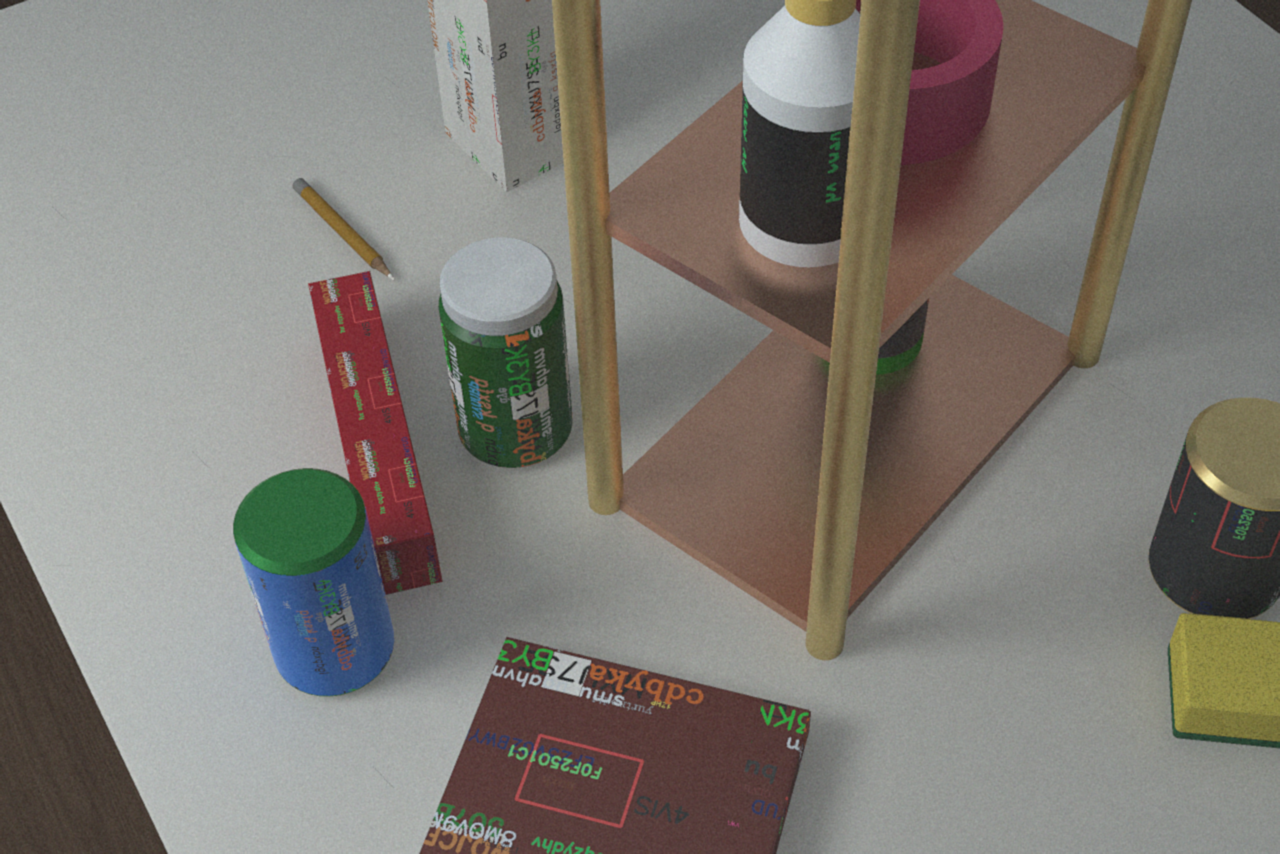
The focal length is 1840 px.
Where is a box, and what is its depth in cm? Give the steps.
Location: (375, 430)
Endpoints: (341, 440), (407, 425)
Size in the image = √((407 − 341)² + (440 − 425)²) = 68 px
True size ≈ 3.8 cm
Depth = focal length × true size / size in the image = 1840 × 3.8 / 68 = 102.8 cm
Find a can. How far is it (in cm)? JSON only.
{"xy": [1223, 513], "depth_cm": 93.5}
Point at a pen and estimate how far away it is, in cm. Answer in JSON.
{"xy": [341, 227], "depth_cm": 120.1}
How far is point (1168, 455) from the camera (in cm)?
107.9
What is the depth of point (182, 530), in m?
1.060
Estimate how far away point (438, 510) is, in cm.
106.5
